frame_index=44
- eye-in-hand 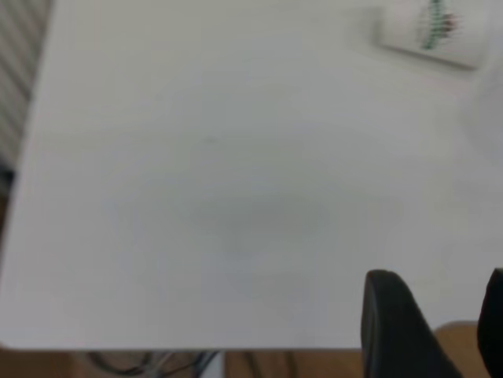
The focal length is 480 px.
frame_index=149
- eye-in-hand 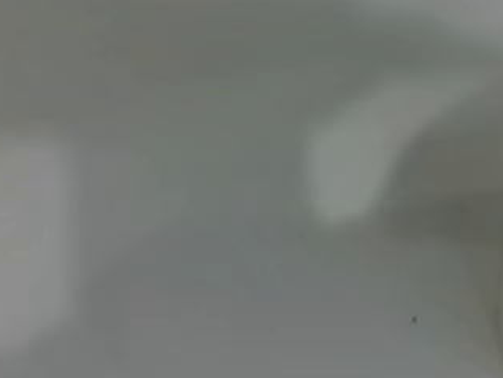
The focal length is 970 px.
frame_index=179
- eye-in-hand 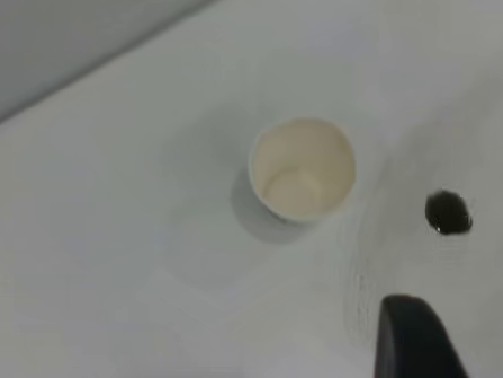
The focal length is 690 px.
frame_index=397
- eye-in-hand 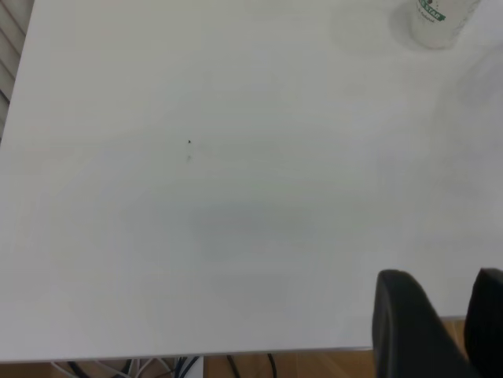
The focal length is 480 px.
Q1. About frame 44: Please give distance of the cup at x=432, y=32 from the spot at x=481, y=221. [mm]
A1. ~259 millimeters

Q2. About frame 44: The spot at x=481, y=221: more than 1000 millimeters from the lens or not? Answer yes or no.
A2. no

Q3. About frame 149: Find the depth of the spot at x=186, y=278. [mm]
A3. ~225 millimeters

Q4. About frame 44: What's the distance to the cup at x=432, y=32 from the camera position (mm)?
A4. ~617 millimeters

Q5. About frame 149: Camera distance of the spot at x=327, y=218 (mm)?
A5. ~228 millimeters

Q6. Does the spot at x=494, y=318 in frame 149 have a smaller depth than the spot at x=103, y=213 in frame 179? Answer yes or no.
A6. yes

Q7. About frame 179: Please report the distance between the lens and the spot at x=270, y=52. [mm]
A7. ~722 millimeters

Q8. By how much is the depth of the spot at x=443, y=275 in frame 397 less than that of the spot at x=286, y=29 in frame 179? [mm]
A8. 243 millimeters

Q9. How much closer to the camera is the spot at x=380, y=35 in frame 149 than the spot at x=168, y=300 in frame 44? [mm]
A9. 256 millimeters

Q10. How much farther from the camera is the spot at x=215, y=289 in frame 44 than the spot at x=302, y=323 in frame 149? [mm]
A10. 259 millimeters

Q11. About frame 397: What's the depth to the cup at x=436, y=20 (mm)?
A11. ~574 millimeters

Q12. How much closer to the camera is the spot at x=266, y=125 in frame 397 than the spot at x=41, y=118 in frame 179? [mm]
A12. 132 millimeters

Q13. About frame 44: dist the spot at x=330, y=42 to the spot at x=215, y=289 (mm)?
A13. ~349 millimeters

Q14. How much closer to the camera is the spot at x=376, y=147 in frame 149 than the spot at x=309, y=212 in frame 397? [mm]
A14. 290 millimeters

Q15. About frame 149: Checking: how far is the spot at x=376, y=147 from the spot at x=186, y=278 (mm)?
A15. ~54 millimeters

